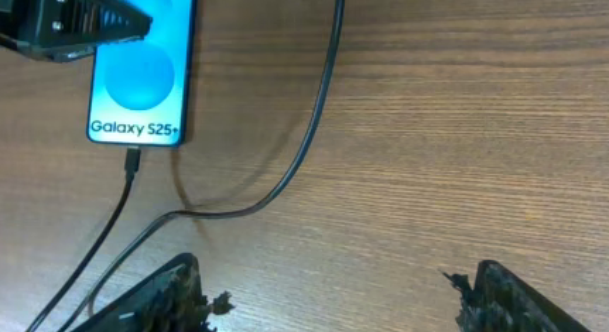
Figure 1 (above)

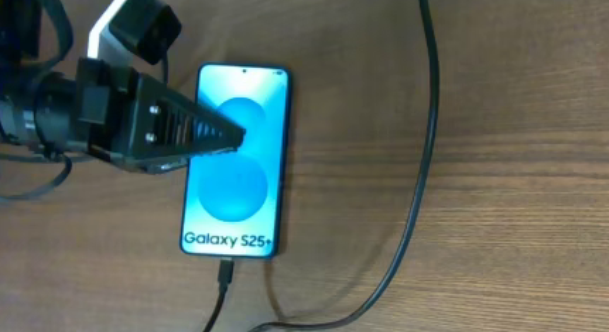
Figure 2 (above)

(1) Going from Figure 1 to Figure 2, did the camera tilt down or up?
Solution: up
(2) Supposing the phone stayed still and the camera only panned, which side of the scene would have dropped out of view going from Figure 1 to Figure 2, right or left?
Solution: right
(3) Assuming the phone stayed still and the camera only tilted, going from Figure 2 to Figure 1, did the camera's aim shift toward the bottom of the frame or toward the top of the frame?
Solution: toward the bottom of the frame
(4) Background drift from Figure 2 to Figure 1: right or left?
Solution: left
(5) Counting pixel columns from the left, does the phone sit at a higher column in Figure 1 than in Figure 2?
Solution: no
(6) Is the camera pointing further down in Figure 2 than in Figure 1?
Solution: no
